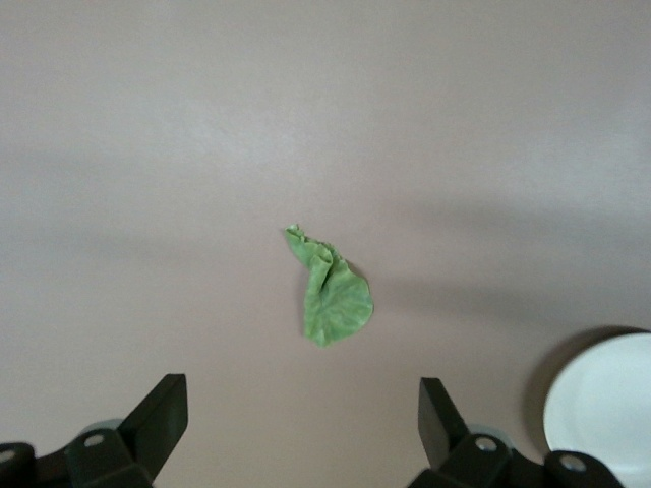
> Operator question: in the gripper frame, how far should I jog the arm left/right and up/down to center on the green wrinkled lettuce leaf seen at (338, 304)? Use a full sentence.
To center the green wrinkled lettuce leaf seen at (338, 304) on the tool axis, the gripper moves 21 mm right and 28 mm down.
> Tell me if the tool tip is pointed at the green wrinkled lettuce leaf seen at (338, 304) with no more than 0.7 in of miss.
no
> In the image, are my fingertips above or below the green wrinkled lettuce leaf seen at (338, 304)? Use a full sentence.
The fingertips appear below the green wrinkled lettuce leaf seen at (338, 304) in the image.
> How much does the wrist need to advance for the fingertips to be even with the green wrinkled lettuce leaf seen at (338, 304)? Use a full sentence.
Only counting the approach direction, the green wrinkled lettuce leaf seen at (338, 304) is forward of the fingertip plane by 288 mm.
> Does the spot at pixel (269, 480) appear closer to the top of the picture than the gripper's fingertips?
No.
